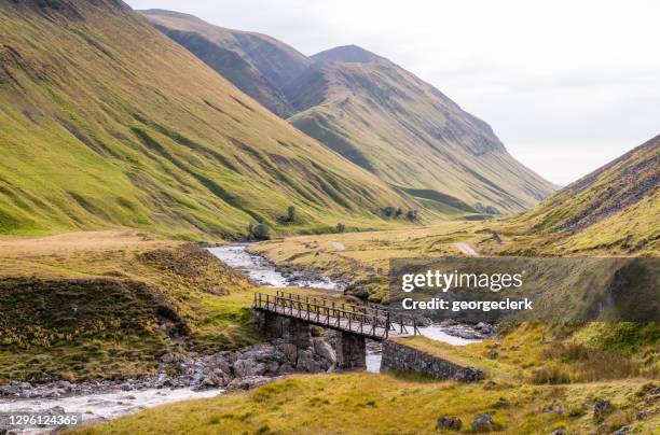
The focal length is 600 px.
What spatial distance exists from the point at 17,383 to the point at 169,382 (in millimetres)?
12013

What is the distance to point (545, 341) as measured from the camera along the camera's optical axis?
46406mm

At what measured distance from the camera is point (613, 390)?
1040 inches

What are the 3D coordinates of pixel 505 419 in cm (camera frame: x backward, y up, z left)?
(-2723, -914, -792)

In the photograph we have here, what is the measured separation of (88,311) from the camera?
6088 cm

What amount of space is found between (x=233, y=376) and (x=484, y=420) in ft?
107

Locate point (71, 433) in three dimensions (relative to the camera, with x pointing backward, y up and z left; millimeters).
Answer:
(-36125, -12966, 15488)

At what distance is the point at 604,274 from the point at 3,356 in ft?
171

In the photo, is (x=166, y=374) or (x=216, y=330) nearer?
(x=166, y=374)

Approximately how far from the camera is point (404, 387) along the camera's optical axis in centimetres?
3625

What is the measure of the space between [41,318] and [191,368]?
16309 millimetres

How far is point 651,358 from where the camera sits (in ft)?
113

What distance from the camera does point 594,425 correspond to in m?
24.3

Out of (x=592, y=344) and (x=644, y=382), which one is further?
(x=592, y=344)

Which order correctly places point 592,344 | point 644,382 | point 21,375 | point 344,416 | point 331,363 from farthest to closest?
point 331,363
point 21,375
point 592,344
point 344,416
point 644,382

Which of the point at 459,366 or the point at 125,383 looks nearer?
the point at 459,366

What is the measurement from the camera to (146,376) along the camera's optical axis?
5341 centimetres

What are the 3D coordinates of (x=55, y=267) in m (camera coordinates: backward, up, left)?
(-69.75, -5.81, 31.78)

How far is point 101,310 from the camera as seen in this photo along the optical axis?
202 feet

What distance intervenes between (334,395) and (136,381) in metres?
23.2

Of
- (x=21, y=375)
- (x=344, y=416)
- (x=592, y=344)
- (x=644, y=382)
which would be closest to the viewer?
(x=644, y=382)

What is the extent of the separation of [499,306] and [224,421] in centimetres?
4490

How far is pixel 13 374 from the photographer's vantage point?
5053 cm
